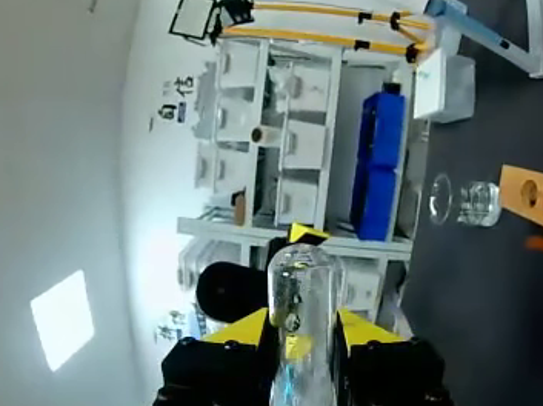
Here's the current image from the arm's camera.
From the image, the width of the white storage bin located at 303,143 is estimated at 234 mm.
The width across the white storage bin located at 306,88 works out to 241 mm.
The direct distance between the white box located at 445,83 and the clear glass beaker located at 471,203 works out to 202 mm.
